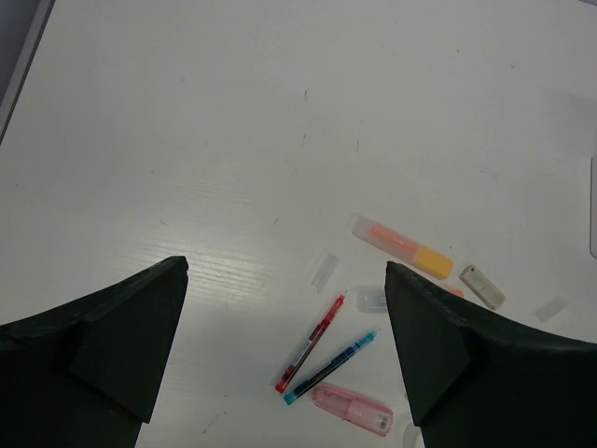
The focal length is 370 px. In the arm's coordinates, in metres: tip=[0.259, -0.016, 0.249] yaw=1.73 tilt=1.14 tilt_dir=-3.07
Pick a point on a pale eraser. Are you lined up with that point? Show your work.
Pale eraser: at (482, 286)
Spot straight below the gripper: (250, 299)
Gap right in the picture ≈ 0.259 m
Gap up in the picture ≈ 0.018 m
Picture right, in the arm's axes = (cos(yaw), sin(yaw)) = (cos(1.73), sin(1.73)) = (-0.159, 0.987)
Picture up, in the arm's axes = (-sin(yaw), cos(yaw)) = (-0.987, -0.159)
Move = gap right * picture right + gap up * picture up = 0.259 * (-0.159, 0.987) + 0.018 * (-0.987, -0.159) = (-0.059, 0.253) m
Goal = tip + move = (0.259, -0.016) + (-0.059, 0.253) = (0.200, 0.237) m
Distance to move = sqrt((-0.059)^2 + 0.253^2) = 0.260 m
Lined up (within 0.02 m)? 0.260 >= 0.02, so no
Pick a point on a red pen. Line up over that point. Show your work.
Red pen: at (312, 344)
Spot straight below the gripper: (250, 299)
Gap right in the picture ≈ 0.065 m
Gap up in the picture ≈ -0.044 m
Picture right, in the arm's axes = (cos(yaw), sin(yaw)) = (cos(1.73), sin(1.73)) = (-0.159, 0.987)
Picture up, in the arm's axes = (-sin(yaw), cos(yaw)) = (-0.987, -0.159)
Move = gap right * picture right + gap up * picture up = 0.065 * (-0.159, 0.987) + (-0.044) * (-0.987, -0.159) = (0.033, 0.071) m
Goal = tip + move = (0.259, -0.016) + (0.033, 0.071) = (0.292, 0.055) m
Distance to move = sqrt(0.033^2 + 0.071^2) = 0.078 m
Lined up before moving (within 0.02 m)? 0.078 >= 0.02, so no
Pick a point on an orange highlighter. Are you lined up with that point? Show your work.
Orange highlighter: at (400, 249)
Spot straight below the gripper: (250, 299)
Gap right in the picture ≈ 0.160 m
Gap up in the picture ≈ 0.056 m
Picture right, in the arm's axes = (cos(yaw), sin(yaw)) = (cos(1.73), sin(1.73)) = (-0.159, 0.987)
Picture up, in the arm's axes = (-sin(yaw), cos(yaw)) = (-0.987, -0.159)
Move = gap right * picture right + gap up * picture up = 0.160 * (-0.159, 0.987) + 0.056 * (-0.987, -0.159) = (-0.081, 0.149) m
Goal = tip + move = (0.259, -0.016) + (-0.081, 0.149) = (0.178, 0.133) m
Distance to move = sqrt((-0.081)^2 + 0.149^2) = 0.170 m
Lined up (within 0.02 m)? 0.170 >= 0.02, so no
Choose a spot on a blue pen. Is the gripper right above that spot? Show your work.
Blue pen: at (334, 365)
Spot straight below the gripper: (250, 299)
Gap right in the picture ≈ 0.087 m
Gap up in the picture ≈ -0.065 m
Picture right, in the arm's axes = (cos(yaw), sin(yaw)) = (cos(1.73), sin(1.73)) = (-0.159, 0.987)
Picture up, in the arm's axes = (-sin(yaw), cos(yaw)) = (-0.987, -0.159)
Move = gap right * picture right + gap up * picture up = 0.087 * (-0.159, 0.987) + (-0.065) * (-0.987, -0.159) = (0.050, 0.096) m
Goal = tip + move = (0.259, -0.016) + (0.050, 0.096) = (0.309, 0.080) m
Distance to move = sqrt(0.050^2 + 0.096^2) = 0.108 m
Lined up (within 0.02 m)? 0.108 >= 0.02, so no
